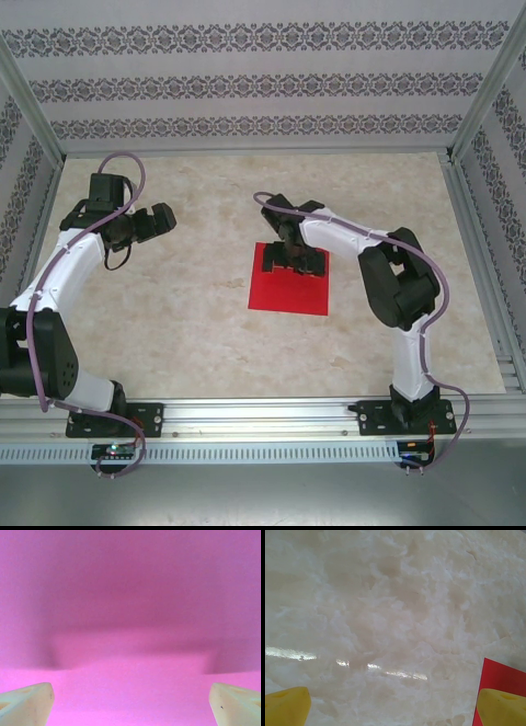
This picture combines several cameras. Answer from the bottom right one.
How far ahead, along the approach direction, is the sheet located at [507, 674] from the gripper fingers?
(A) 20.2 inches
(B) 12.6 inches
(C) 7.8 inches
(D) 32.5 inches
(C)

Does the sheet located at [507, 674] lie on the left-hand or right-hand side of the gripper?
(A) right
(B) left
(A)

